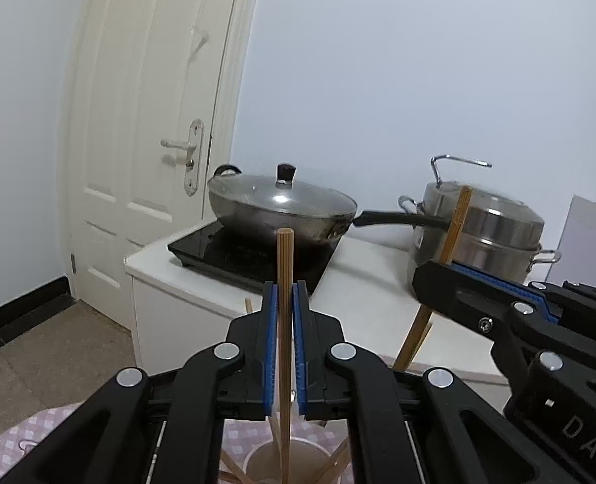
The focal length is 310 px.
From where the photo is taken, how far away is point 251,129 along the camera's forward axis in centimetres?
89.3

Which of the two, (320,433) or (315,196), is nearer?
(320,433)

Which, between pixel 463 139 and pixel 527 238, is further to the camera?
pixel 463 139

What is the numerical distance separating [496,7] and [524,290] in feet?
3.19

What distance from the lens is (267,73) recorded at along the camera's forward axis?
825mm

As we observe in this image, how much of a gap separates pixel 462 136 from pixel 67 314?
74.24 inches

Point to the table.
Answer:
[4,452]

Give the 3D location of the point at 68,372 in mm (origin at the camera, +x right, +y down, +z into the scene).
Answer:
(-961, 587, 982)

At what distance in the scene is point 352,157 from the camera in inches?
33.08

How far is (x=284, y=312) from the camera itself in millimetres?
120

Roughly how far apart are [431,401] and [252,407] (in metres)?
0.04

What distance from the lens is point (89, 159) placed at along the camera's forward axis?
3.667 ft

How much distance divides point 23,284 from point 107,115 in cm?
98.0

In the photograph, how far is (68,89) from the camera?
103.0cm

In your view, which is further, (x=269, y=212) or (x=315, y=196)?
(x=315, y=196)

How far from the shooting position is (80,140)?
110.4cm

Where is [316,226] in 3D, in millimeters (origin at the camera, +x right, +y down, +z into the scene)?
(33, -28, 552)

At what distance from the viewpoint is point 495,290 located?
9.0 cm
